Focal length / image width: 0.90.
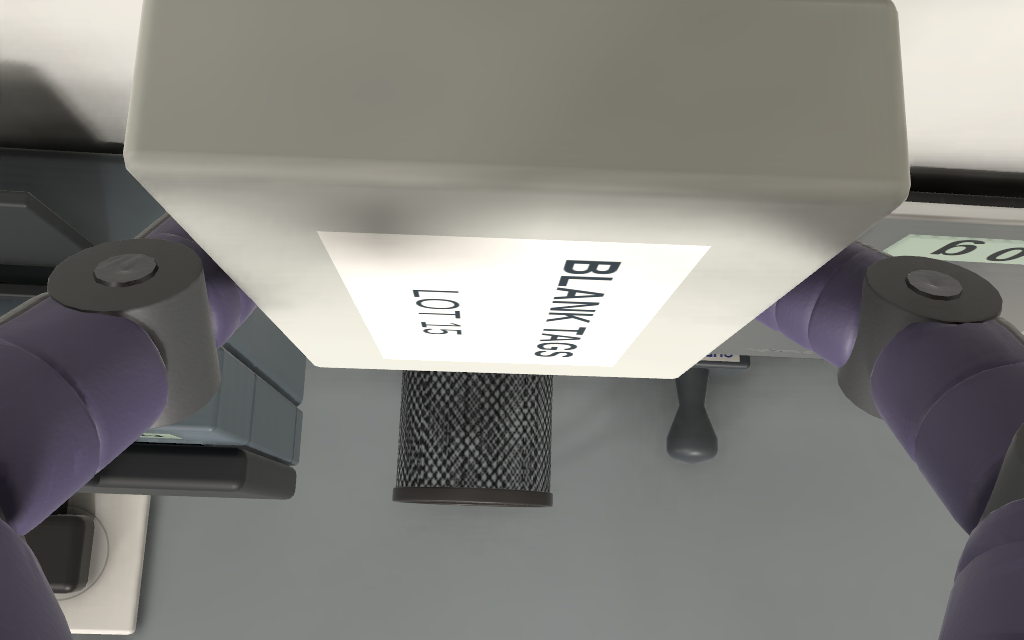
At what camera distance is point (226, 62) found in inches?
3.23

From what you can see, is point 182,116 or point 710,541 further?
point 710,541

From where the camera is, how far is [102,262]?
0.110 meters

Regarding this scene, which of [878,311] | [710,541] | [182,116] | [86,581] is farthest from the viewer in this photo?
[710,541]

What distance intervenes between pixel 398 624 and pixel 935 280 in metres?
0.453

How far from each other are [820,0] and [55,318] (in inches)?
3.33

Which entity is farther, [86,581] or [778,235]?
[86,581]

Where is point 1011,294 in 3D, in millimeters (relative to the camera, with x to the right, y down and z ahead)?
(185, -9, 345)

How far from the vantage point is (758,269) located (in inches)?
4.06

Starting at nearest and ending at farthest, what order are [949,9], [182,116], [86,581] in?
[182,116]
[949,9]
[86,581]

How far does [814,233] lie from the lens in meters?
0.091

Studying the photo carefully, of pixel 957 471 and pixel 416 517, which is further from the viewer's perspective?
pixel 416 517

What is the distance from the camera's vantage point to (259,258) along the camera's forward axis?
0.342 ft

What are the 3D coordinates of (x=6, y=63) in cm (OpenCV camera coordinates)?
(-12.5, -6.3, 23.0)

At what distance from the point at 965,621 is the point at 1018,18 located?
163 mm

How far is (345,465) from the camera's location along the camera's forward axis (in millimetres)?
534

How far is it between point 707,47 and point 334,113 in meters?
0.034

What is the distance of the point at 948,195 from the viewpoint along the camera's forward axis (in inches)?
11.13

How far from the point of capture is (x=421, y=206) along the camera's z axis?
8.6 centimetres

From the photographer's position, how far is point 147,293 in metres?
0.106

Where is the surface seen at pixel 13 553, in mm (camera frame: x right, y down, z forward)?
(-41, 19, 76)

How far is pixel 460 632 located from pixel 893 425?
447 millimetres

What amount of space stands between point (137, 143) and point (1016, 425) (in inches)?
3.46
